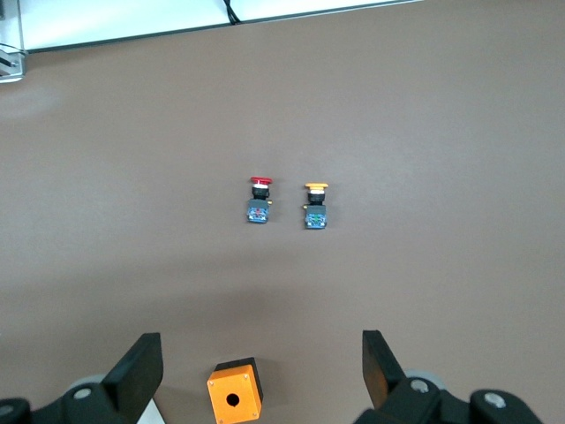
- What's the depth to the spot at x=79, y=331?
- 63.9 centimeters
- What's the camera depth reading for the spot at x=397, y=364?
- 11.9 centimeters
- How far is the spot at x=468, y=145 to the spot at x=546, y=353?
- 37.9 centimeters
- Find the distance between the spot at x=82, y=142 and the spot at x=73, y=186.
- 8.4 centimeters
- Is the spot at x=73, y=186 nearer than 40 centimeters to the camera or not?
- no
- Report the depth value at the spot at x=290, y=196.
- 60.4 centimeters
